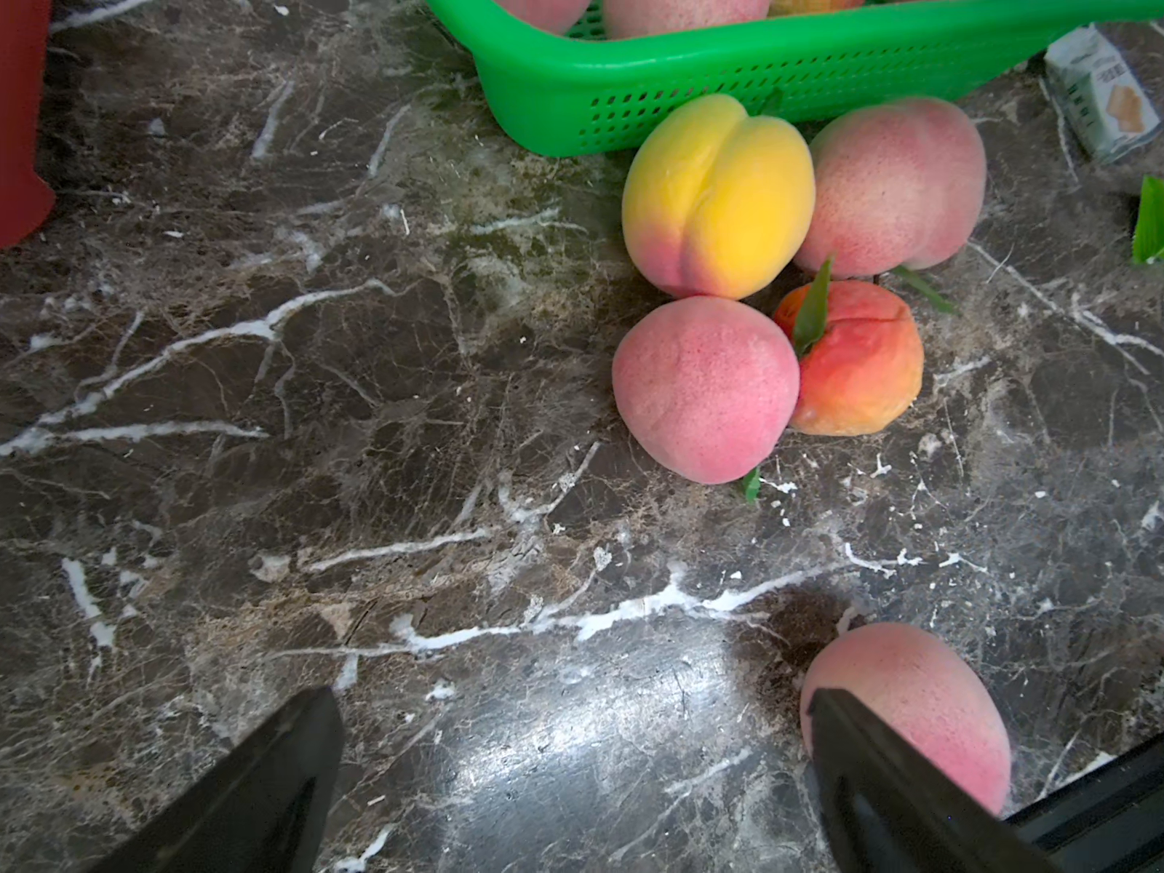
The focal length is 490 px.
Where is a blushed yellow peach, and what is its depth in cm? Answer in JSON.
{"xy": [719, 183], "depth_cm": 19.5}
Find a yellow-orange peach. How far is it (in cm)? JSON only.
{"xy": [860, 371], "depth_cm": 20.7}
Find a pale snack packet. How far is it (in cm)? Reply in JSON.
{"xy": [1108, 110], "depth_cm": 31.0}
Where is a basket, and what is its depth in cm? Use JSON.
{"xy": [909, 41], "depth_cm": 18.8}
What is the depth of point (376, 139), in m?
0.25
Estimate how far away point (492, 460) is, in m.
0.24
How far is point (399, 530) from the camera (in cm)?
22.9
